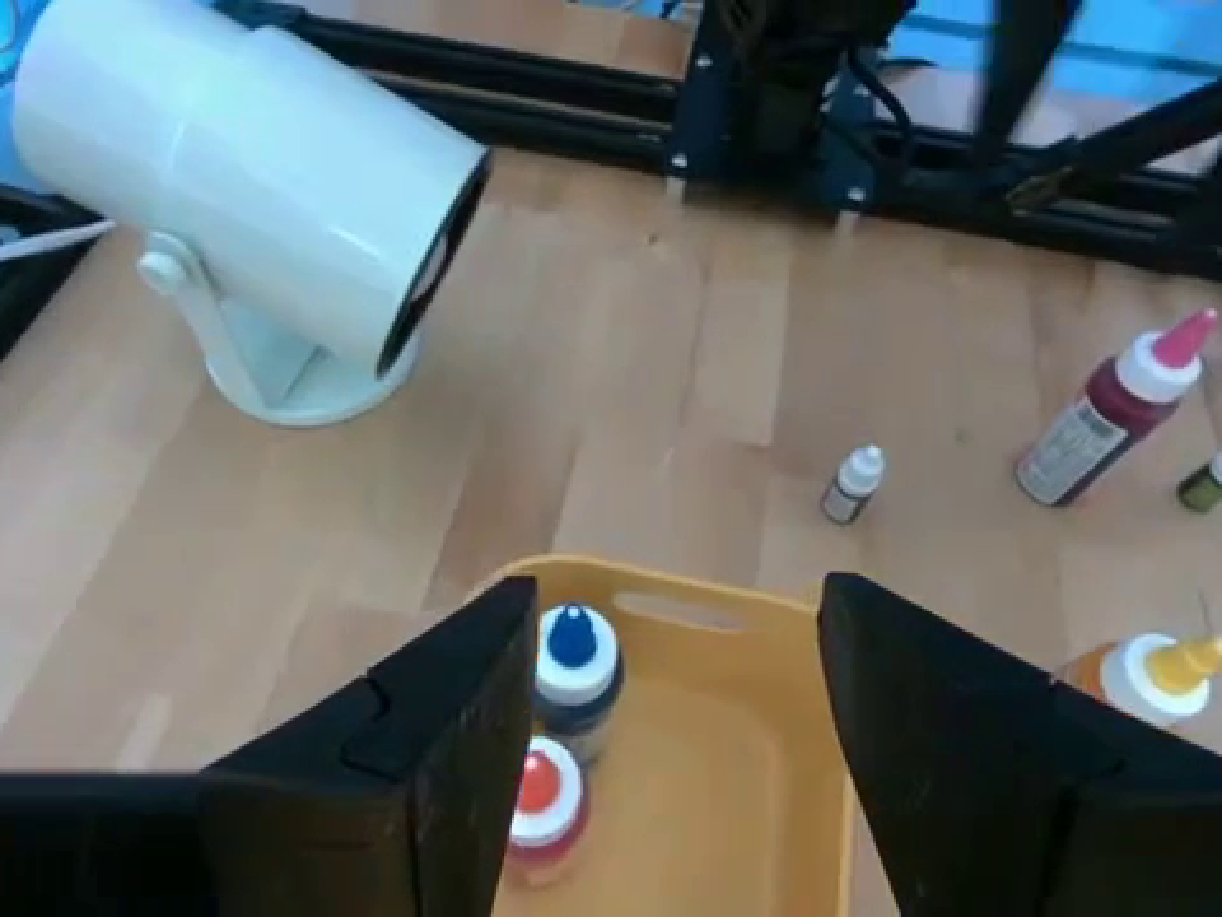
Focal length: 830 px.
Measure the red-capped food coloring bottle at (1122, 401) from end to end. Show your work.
Actual size ≈ 11.1 cm
Endpoints: (1024, 486), (1215, 321)
Size in the image = √((1215 - 1024)² + (486 - 321)²) = 252 px
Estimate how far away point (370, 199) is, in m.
0.297
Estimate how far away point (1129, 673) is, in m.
0.262
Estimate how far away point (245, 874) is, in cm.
3.6
